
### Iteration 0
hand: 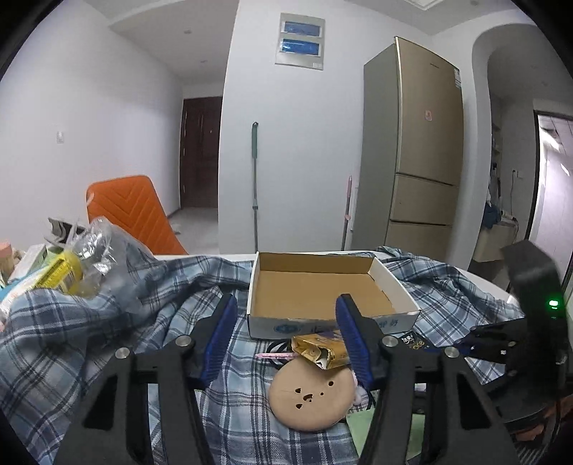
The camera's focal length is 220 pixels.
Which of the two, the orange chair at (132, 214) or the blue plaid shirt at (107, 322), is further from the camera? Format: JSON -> {"estimate": "orange chair"}
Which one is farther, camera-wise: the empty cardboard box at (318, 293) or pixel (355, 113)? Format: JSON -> {"estimate": "pixel (355, 113)"}
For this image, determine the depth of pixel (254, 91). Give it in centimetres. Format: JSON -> {"estimate_cm": 117.0}
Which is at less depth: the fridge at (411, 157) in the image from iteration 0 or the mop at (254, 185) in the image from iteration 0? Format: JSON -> {"estimate": "fridge"}

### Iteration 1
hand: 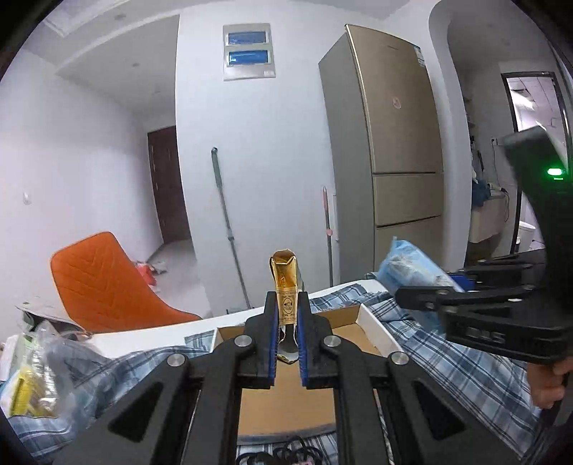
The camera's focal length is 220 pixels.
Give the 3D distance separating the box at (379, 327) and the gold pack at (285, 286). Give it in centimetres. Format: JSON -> {"estimate_cm": 23.1}

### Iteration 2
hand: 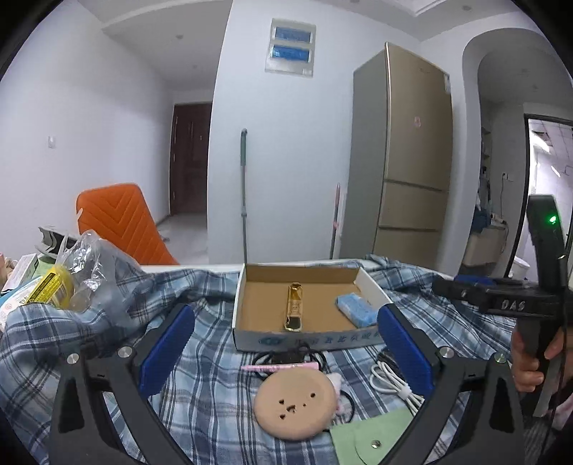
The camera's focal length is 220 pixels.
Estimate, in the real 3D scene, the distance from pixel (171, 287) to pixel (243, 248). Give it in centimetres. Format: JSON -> {"estimate_cm": 122.8}
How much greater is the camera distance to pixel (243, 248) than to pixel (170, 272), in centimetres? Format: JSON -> {"estimate_cm": 120.6}
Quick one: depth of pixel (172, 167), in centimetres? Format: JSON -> {"estimate_cm": 355.1}
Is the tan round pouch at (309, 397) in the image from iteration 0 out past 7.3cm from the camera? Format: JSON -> {"estimate": true}

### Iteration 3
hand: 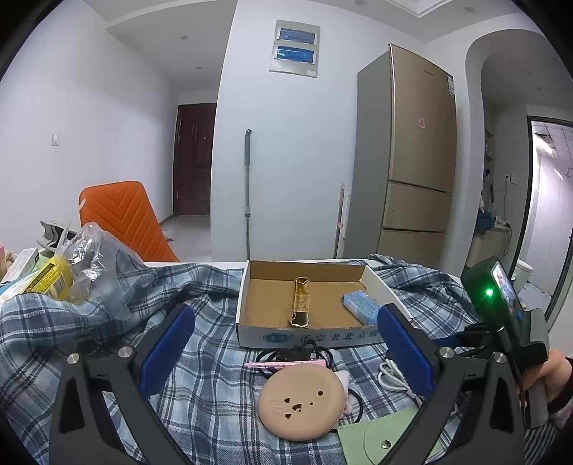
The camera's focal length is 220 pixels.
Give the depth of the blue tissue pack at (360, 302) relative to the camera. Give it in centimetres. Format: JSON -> {"estimate_cm": 32.8}

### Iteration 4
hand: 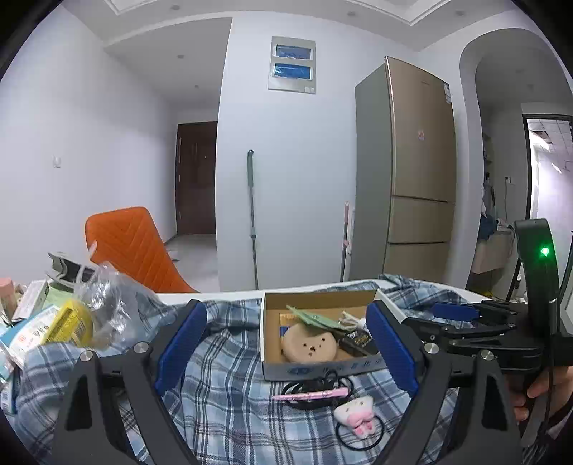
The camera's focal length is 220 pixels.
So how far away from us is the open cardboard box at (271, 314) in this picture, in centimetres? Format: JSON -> {"estimate_cm": 40.2}
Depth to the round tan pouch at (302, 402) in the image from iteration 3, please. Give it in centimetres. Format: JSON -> {"estimate_cm": 15.6}
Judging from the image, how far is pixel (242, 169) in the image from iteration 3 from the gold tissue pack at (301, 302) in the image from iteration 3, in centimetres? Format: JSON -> {"estimate_cm": 125.5}
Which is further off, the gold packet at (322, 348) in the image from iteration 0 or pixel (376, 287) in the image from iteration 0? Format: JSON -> {"estimate": "pixel (376, 287) in the image from iteration 0"}
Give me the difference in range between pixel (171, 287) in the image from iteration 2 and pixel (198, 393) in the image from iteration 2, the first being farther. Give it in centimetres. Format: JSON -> {"estimate_cm": 10.8}
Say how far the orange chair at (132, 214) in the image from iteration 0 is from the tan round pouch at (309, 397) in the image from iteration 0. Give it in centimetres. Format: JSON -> {"estimate_cm": 87.1}
